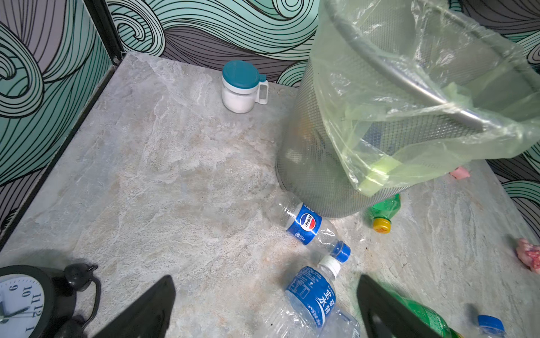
How far is it from the white-capped bottle near (312, 295) over to the spot at pixel (431, 24) (cm)? A rough figure will do. Reply in plain English. Measured point to point, the white-capped bottle near (312, 295) and the spot at pixel (431, 24) are 41cm apart.
The spot at pixel (179, 32) and the white-capped bottle near (312, 295): which of them is farther from the lens? Reply in plain English. Out of the spot at pixel (179, 32) and the white-capped bottle near (312, 295), the one further from the camera is the spot at pixel (179, 32).
Roughly how much farther back than the spot at pixel (384, 142) is the spot at pixel (396, 240) (cm)? A rough figure will do. Reply in plain English. The spot at pixel (396, 240) sits deeper in the scene than the spot at pixel (384, 142), by 22cm.
Could you estimate how far the spot at pixel (224, 278) is from the camera (cm)? A rough figure will do. Reply in plain English. The camera is separated from the spot at pixel (224, 278) by 30cm.
Which is the more distant of the spot at pixel (339, 255) and the spot at pixel (198, 59)? Reply in plain English. Depth comparison of the spot at pixel (339, 255) and the spot at pixel (198, 59): the farther is the spot at pixel (198, 59).
From this vantage point, how far off is the spot at pixel (431, 24) (cm)? A rough figure will do. Reply in plain English. The range from the camera to the spot at pixel (431, 24) is 28cm.
Roughly how far is the spot at pixel (339, 255) from the spot at pixel (384, 142) in the actual scene (cm)? A rough figure will do. Reply in plain English. distance from the spot at pixel (339, 255) to the spot at pixel (384, 142) is roughly 22cm
Any idea how far the spot at pixel (179, 32) is from the spot at pixel (396, 240) (cm)? A rough figure will do. Reply in plain English. The direct distance between the spot at pixel (179, 32) and the spot at pixel (396, 240) works out to 69cm.
